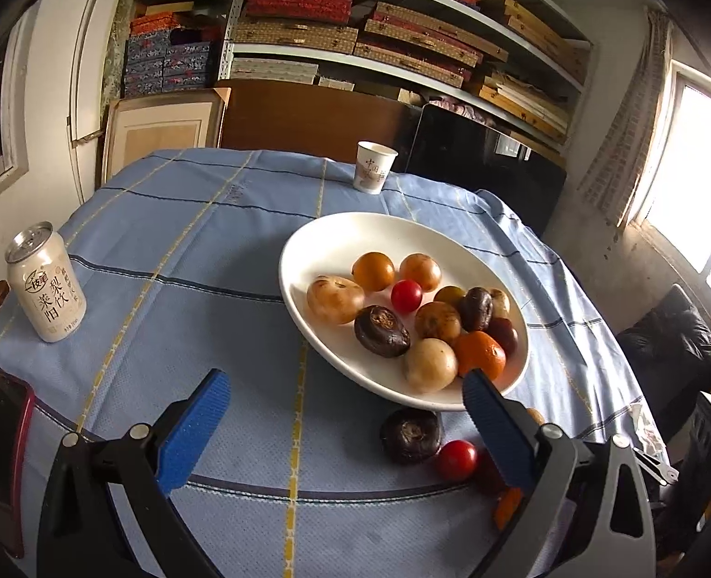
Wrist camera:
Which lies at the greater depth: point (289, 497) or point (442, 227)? Point (442, 227)
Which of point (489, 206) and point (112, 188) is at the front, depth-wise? Point (112, 188)
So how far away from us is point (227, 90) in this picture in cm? About 92.1 centimeters
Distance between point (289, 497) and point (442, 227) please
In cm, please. About 45.0 centimeters
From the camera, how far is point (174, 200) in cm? About 33.7 centimeters
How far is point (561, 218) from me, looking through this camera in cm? About 135.9 centimeters
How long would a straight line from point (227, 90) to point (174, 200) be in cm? About 98.1 centimeters
